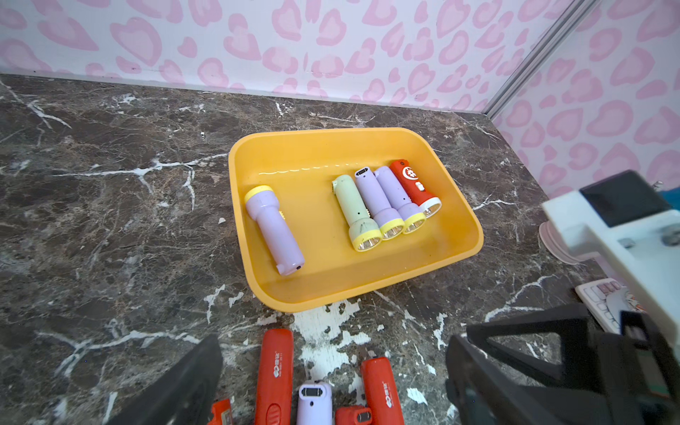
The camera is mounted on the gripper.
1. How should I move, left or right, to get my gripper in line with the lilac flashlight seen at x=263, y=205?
left
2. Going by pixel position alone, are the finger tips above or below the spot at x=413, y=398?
Above
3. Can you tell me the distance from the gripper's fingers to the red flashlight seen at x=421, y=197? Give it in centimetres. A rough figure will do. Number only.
36
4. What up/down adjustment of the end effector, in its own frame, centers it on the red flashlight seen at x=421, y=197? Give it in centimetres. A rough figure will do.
down 8
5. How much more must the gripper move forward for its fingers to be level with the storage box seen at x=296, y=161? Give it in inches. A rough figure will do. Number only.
13
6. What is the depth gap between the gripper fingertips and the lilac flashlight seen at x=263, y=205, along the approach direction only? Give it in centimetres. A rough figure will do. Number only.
24
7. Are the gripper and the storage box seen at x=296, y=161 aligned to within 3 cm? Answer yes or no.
No
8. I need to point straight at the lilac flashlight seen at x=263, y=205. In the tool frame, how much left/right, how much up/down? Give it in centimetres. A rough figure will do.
left 10 / down 6
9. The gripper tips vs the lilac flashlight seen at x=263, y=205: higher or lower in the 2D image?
Lower
